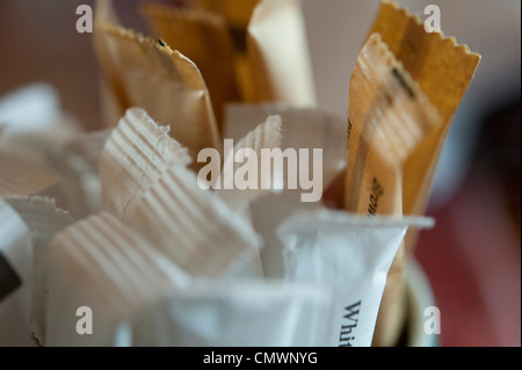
<question>To grasp the brown paper wrapper @ x=384, y=152, what opening width is needed? Answer in a sentence.</question>
<answer>The physical width of the brown paper wrapper @ x=384, y=152 comes out to 0.020 metres.</answer>
<question>Find the distance between the white sugar sachet @ x=229, y=314 and the camera. Answer in a sentence.</question>
<answer>The range from the camera to the white sugar sachet @ x=229, y=314 is 0.145 metres.</answer>
<question>What's the camera depth reading for the brown paper wrapper @ x=384, y=152? Answer in a sentence.</question>
<answer>The z-distance from the camera to the brown paper wrapper @ x=384, y=152 is 0.166 metres.</answer>
